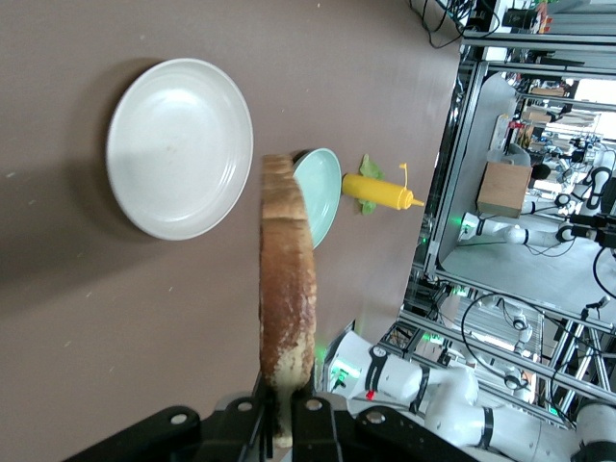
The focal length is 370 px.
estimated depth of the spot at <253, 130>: 0.536 m
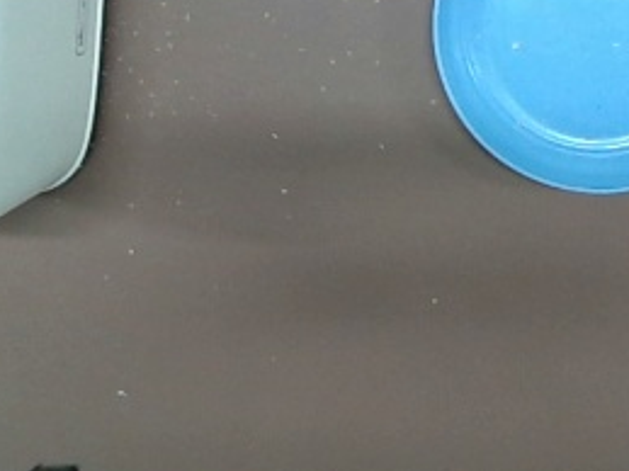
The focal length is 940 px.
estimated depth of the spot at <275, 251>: 0.615 m
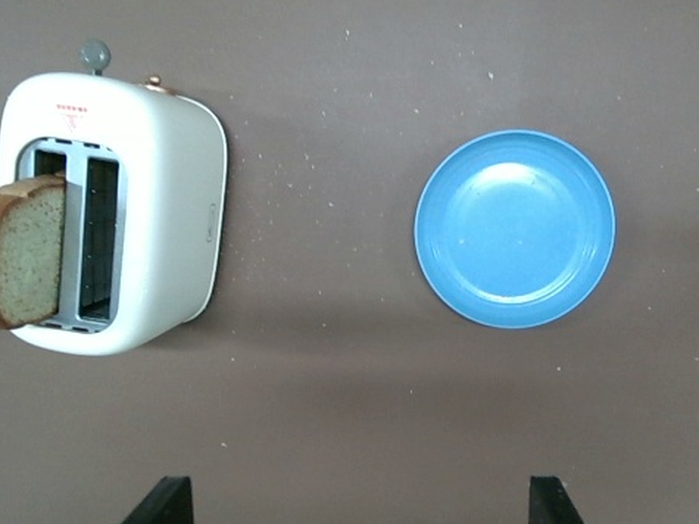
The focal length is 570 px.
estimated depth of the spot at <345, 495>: 0.643 m
